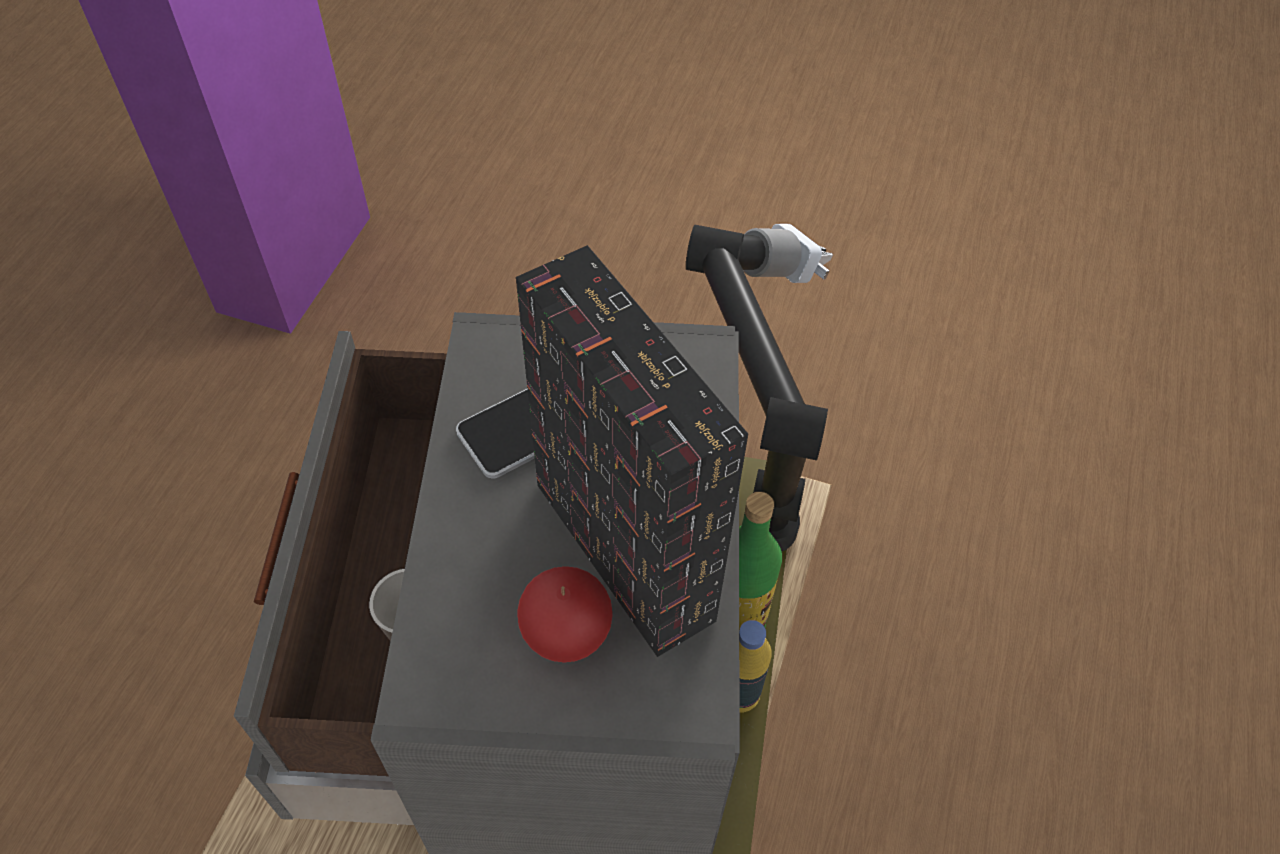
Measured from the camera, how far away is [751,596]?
4.247 ft

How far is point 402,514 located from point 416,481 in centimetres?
4.2

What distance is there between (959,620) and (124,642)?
5.778 feet

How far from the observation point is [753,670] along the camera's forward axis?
127.4 cm

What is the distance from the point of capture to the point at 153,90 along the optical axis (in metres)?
2.240

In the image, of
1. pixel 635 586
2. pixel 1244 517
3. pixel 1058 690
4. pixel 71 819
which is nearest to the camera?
pixel 635 586

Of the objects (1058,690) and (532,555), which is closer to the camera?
(532,555)

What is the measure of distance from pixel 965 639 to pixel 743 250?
129.3 cm

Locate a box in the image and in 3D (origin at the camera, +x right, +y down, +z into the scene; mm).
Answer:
[629,446], at (-7, 13, 730)

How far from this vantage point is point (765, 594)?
1303mm

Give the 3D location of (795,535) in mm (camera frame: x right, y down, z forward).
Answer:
(210, 146, 1493)

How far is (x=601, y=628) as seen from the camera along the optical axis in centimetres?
87.0

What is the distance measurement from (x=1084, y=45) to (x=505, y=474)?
3.245 metres

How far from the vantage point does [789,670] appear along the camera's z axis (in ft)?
7.552

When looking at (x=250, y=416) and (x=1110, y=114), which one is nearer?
(x=250, y=416)

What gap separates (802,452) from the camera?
3.878ft

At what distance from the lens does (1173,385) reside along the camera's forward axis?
2.759 metres

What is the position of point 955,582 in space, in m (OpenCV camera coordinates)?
(0.691, 0.341, 2.428)
